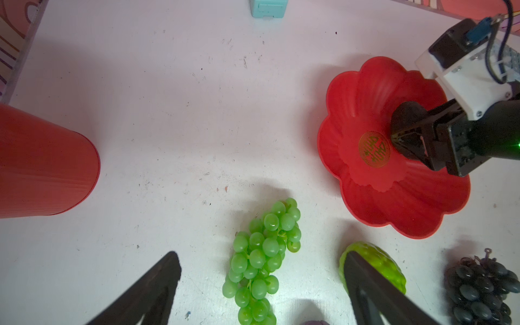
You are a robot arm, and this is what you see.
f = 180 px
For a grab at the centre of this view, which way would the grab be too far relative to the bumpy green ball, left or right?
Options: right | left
left
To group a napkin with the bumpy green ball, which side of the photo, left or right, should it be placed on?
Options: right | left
right
